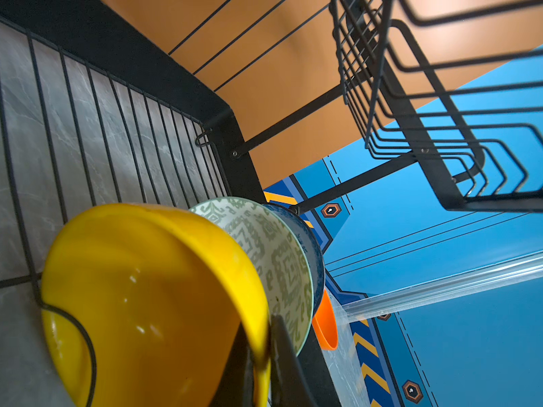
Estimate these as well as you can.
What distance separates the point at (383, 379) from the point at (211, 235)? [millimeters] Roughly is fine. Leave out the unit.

841

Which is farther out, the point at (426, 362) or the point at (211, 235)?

point at (426, 362)

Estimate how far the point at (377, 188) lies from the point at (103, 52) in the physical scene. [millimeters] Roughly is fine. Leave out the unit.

497

